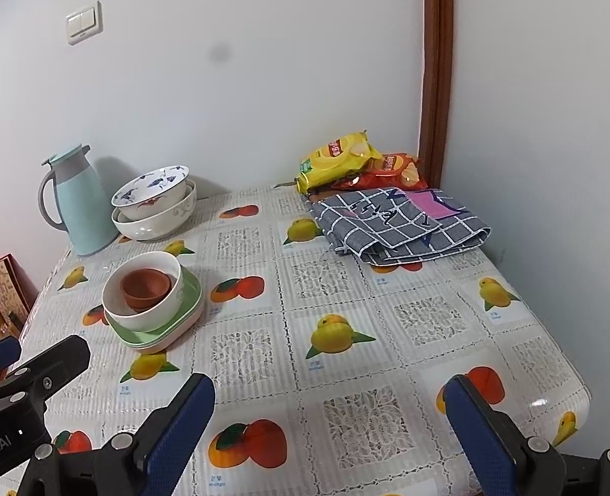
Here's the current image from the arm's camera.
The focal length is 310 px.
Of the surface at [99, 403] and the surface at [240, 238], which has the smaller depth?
the surface at [99, 403]
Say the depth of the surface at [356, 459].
24.3 centimeters
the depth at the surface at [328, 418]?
28.2 centimeters
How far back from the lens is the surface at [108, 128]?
59.8 centimeters
